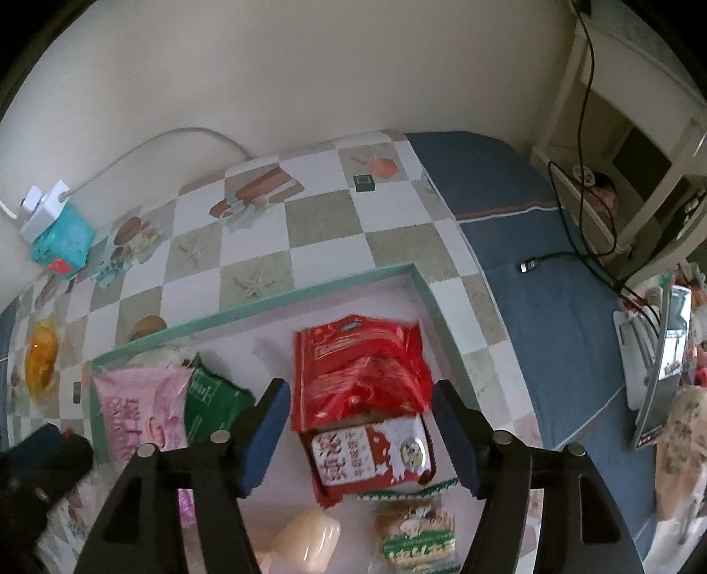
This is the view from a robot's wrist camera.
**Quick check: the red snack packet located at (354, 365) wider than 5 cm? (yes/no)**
Yes.

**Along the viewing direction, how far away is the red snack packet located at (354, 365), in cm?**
Around 14.7 cm.

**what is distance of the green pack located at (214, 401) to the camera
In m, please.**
Around 0.147 m.

